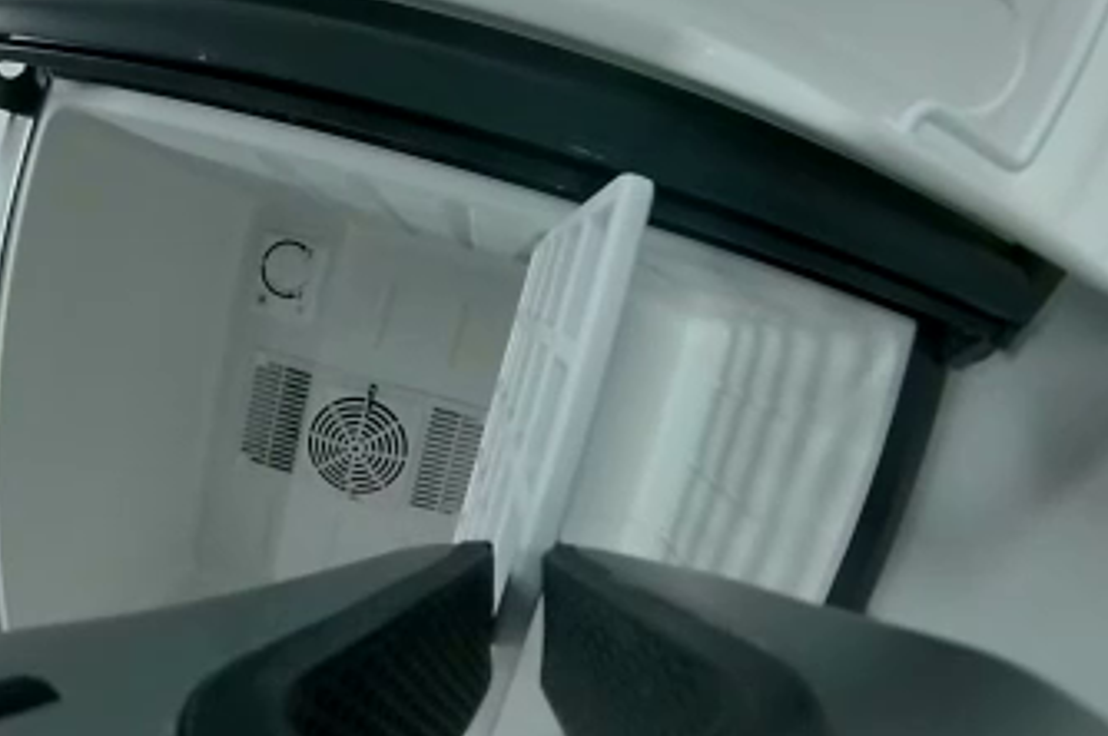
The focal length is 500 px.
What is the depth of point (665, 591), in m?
0.082
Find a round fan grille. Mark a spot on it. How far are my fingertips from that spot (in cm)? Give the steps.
Where the fingertips would meet: pixel (481, 542), depth ≈ 10.7 cm
Round fan grille: pixel (356, 439), depth ≈ 39.6 cm
Forward = object depth − fingertip depth = 39.6 − 10.7 = 28.9 cm
Right of the fingertips ≈ -12.2 cm
Down from the fingertips ≈ 5.6 cm
Total distance = √(forward² + right² + down²) = √(28.9² + (-12.2)² + 5.6²) = 31.9 cm
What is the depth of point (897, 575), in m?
0.219
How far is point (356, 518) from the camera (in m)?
0.401
